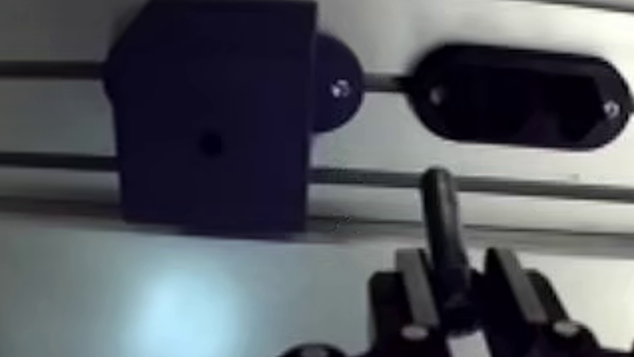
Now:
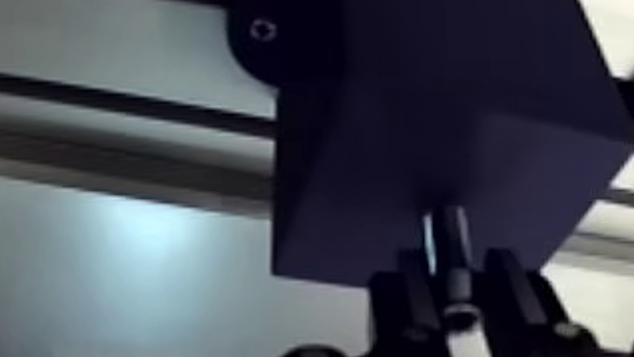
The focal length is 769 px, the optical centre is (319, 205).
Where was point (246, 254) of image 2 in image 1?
[171, 271]
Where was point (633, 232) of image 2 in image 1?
[483, 217]
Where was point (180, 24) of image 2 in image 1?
[84, 96]
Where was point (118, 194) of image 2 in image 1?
[72, 228]
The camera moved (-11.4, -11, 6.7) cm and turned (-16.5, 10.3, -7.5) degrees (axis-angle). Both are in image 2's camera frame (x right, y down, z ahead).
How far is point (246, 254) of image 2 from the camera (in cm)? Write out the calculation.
In image 1: (171, 271)
Lens distortion: small
With the camera's turn undone = (171, 271) rotated by (16.5, -10.3, 7.5) degrees = (22, 13)
Shift in y = 13 − 254 = -241 px
Pixels from centre = 13 − 205 = -192 px
Depth = (focal length × move down − pixels from centre × move ahead) / shift = (769 × (-11) − (-192) × 6.7) / (-241) = (-8459 − (-1286.4)) / (-241) = -7172.6 / (-241) = 29.8 cm
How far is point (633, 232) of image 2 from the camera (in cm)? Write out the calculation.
In image 1: (483, 217)
Lens distortion: too large to triangulate
Estimated depth ≈ 31.2 cm
